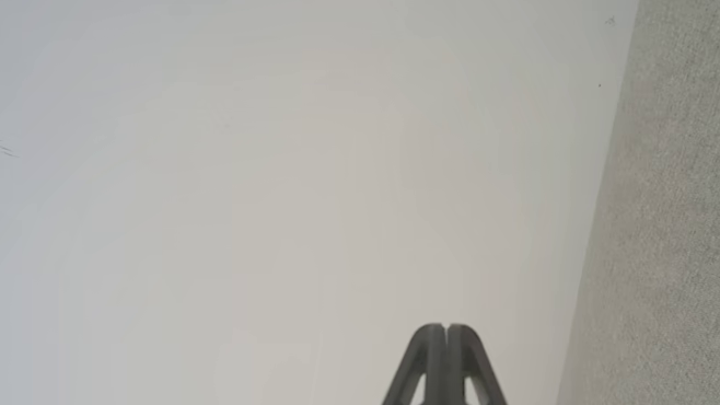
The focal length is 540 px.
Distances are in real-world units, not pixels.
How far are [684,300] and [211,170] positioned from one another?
1.512ft

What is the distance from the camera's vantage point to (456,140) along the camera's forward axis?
0.545 meters

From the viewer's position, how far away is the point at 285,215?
1.928ft

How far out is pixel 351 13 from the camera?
1.707 ft

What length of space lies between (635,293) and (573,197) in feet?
0.875

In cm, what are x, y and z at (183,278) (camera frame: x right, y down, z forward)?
(-19.0, 8.4, 61.7)

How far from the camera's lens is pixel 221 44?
539mm

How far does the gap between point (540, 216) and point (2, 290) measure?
59.5 centimetres

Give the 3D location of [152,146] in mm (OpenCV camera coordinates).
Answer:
(-202, -54, 573)

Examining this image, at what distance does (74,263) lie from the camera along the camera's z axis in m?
0.623

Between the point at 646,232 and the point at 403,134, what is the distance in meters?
0.298

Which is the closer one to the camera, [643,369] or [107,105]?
[643,369]

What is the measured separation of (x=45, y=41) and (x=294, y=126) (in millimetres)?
237

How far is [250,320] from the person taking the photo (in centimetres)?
63.1

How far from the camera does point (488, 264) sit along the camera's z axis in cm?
58.6

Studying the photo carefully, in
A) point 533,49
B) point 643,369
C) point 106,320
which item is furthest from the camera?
point 106,320

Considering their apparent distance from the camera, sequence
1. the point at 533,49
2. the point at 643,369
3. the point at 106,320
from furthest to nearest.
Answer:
the point at 106,320 > the point at 533,49 > the point at 643,369

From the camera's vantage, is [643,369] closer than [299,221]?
Yes

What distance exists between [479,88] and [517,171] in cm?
9.4

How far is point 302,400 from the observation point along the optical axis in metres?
0.662

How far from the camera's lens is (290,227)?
0.591 meters

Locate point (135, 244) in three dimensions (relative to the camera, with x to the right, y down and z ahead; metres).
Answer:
(-0.235, 0.046, 0.609)

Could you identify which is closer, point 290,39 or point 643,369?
point 643,369
